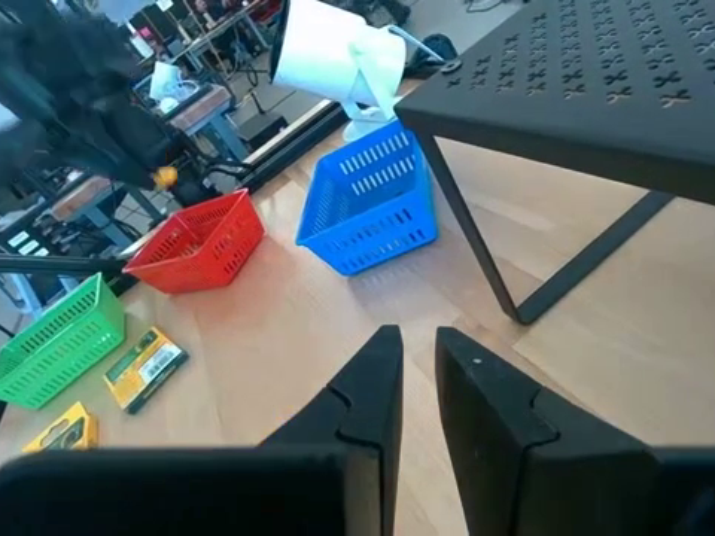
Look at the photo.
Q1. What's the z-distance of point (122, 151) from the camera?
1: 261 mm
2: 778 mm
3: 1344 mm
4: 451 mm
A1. 4

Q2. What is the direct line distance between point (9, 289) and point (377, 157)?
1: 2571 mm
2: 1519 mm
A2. 1

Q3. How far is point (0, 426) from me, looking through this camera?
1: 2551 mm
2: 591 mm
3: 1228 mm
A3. 2

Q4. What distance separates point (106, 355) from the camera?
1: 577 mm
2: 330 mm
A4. 1

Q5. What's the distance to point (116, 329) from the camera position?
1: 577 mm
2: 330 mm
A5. 1

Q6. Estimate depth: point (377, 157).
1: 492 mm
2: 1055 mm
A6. 1

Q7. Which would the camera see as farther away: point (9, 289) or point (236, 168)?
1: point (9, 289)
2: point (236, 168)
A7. 1

